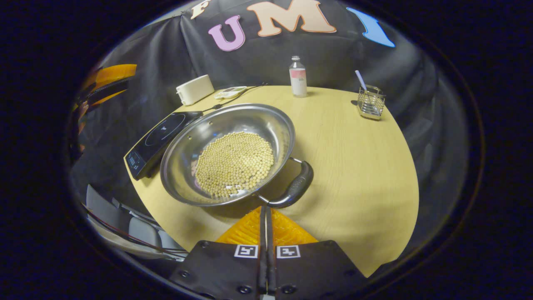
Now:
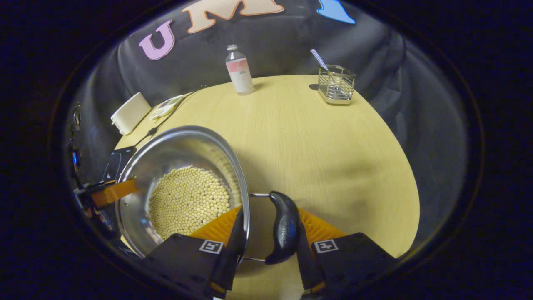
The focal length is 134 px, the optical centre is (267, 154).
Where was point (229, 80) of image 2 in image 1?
[288, 83]
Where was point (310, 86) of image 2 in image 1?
[351, 101]
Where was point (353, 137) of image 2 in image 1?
[373, 142]
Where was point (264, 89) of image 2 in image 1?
[315, 96]
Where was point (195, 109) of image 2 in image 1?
[256, 99]
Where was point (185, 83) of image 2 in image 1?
[248, 77]
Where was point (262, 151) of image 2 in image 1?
[303, 135]
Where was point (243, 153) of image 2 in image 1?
hidden
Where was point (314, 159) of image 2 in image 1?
[338, 148]
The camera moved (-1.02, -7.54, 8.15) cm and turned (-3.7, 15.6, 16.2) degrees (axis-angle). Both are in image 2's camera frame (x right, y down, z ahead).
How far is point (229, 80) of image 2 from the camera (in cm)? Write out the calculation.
Same point in image 1: (288, 83)
Lens distortion: too large to triangulate
Depth ≈ 49.1 cm
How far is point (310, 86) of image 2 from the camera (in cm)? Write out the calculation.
Same point in image 1: (351, 101)
Lens distortion: too large to triangulate
Depth ≈ 38.0 cm
